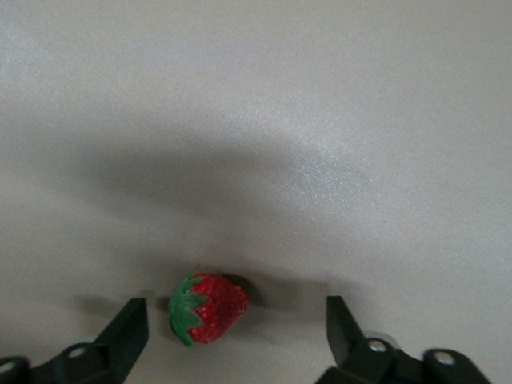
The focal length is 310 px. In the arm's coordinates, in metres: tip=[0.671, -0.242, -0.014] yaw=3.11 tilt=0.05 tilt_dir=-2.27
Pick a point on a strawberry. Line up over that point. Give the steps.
Strawberry: pixel (210, 307)
Spot straight below the gripper: (237, 305)
Gap right in the picture: about -0.011 m
Gap up in the picture: about 0.012 m
Picture right, in the arm's axes = (cos(yaw), sin(yaw)) = (cos(3.11), sin(3.11)) = (-1.000, 0.032)
Picture up, in the arm's axes = (-sin(yaw), cos(yaw)) = (-0.032, -1.000)
Move = gap right * picture right + gap up * picture up = -0.011 * (-1.000, 0.032) + 0.012 * (-0.032, -1.000) = (0.011, -0.012) m
New position = tip + move = (0.671, -0.242) + (0.011, -0.012) = (0.682, -0.254) m
Distance to move = sqrt(0.011^2 + (-0.012)^2) = 0.016 m
Lined up to begin with (within 0.02 m)? 0.016 < 0.02, so yes
